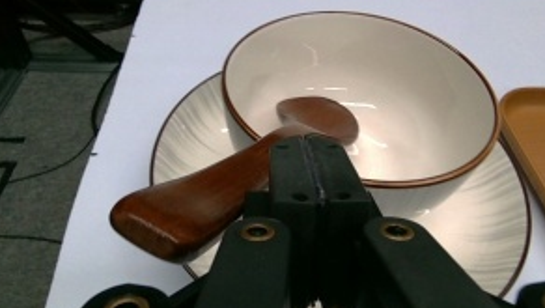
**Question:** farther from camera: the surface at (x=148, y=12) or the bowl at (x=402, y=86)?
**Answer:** The surface at (x=148, y=12)

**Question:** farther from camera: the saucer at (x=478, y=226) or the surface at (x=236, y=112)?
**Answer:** The saucer at (x=478, y=226)

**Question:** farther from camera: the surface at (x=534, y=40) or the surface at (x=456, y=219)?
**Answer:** The surface at (x=534, y=40)

